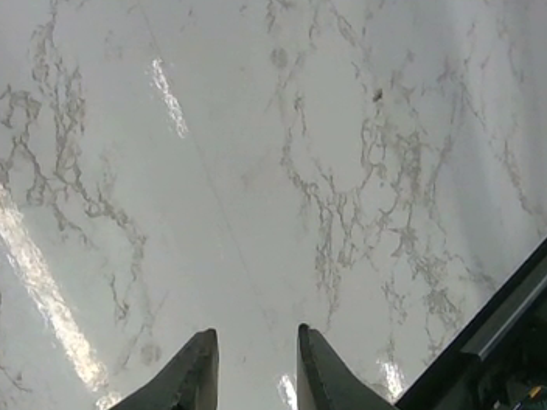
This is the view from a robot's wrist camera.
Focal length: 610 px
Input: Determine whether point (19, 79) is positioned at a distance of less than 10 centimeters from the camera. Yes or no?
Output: no
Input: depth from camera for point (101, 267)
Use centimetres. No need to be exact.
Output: 31
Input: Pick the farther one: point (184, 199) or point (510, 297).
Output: point (510, 297)
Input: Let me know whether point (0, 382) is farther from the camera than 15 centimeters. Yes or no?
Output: yes
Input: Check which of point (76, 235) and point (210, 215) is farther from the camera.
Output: point (210, 215)
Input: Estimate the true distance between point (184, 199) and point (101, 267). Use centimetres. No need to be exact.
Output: 6
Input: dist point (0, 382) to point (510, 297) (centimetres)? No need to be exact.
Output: 48
